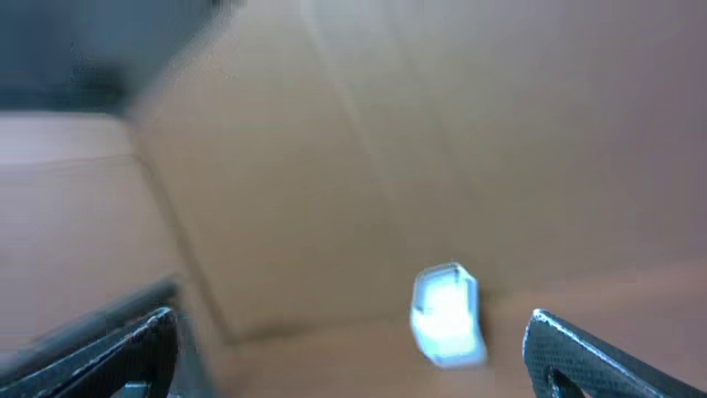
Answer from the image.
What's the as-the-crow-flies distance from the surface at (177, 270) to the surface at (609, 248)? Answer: 101.7 cm
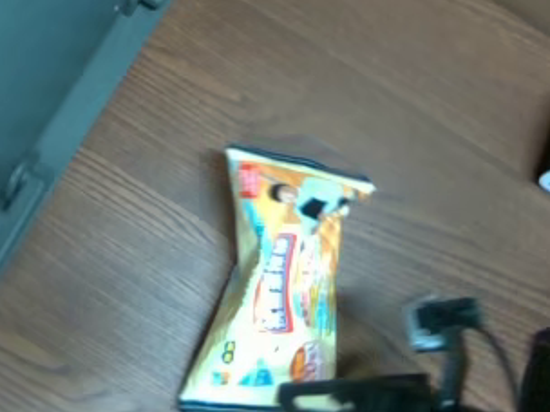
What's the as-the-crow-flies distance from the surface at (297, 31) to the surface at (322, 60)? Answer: 3.8 cm
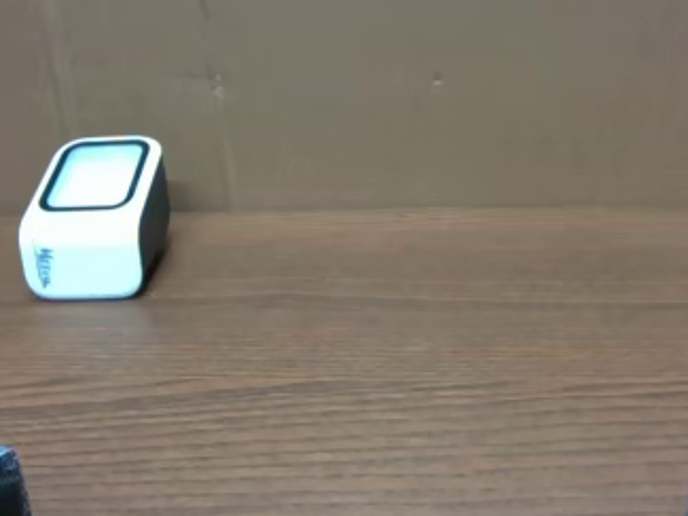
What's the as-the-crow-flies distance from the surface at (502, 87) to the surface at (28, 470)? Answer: 45.4 cm
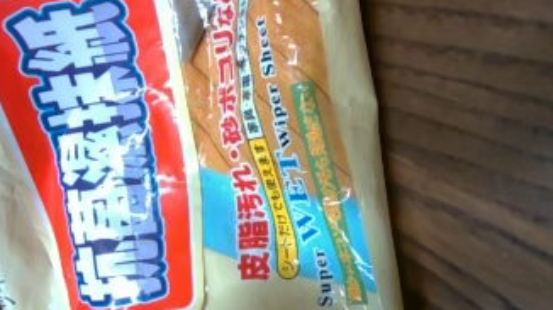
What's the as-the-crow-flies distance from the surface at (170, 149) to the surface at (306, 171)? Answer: 3.7 cm
